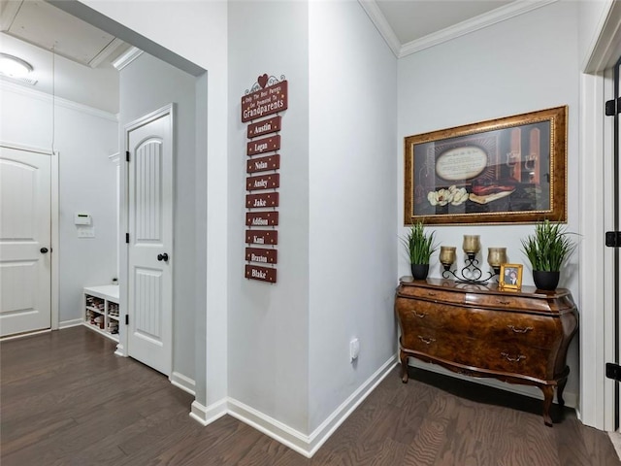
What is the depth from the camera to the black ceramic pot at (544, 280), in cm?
184.7
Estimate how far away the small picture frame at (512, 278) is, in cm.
195.2
